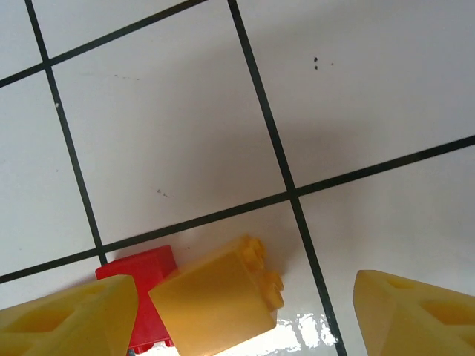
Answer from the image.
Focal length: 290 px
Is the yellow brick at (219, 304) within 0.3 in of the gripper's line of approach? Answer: No
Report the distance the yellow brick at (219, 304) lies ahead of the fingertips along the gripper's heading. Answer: Approx. 7 mm.
